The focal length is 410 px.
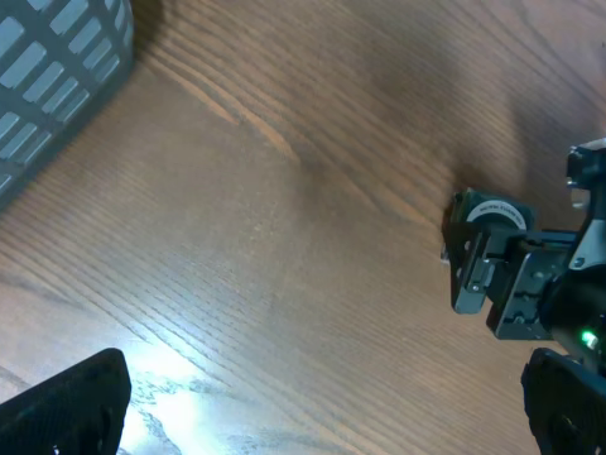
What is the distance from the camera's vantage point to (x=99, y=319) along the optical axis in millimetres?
316

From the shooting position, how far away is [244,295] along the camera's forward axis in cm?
32.8

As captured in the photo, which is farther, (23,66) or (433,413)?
(433,413)

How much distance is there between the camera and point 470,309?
279mm

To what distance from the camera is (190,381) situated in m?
0.318

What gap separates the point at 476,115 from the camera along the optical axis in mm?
361

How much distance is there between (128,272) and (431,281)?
0.245 metres

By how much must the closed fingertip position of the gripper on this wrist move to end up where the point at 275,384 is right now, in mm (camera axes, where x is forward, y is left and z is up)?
(229, 25, -90)

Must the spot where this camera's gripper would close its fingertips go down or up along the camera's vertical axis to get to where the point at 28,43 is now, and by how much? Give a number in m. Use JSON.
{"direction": "up", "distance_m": 0.122}

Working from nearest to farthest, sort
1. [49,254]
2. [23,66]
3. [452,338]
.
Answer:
[23,66] < [49,254] < [452,338]

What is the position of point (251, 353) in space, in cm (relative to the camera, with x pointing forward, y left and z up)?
(32.5, 4.0, -9.9)

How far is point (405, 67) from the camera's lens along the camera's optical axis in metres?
0.358

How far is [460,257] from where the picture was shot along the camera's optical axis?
293 millimetres

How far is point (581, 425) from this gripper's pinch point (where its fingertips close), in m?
0.053

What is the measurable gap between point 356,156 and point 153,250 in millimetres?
181

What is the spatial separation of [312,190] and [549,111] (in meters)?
0.236

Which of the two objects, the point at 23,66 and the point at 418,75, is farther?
the point at 418,75

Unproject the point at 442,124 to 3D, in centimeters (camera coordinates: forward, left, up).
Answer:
(35.7, -12.4, 9.1)

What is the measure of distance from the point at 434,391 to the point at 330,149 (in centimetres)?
22.0

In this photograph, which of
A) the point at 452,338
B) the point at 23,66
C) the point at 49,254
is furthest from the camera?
the point at 452,338

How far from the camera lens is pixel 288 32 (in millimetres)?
351

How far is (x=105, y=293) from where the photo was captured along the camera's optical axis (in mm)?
318

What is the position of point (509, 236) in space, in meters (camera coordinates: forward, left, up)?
(0.250, -0.130, -0.006)

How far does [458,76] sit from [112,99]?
29.5 cm

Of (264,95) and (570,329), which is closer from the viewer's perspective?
(570,329)

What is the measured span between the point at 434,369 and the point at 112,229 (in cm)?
28.3

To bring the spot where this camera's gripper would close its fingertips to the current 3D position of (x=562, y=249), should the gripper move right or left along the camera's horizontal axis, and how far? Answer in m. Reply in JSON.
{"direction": "right", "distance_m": 0.151}
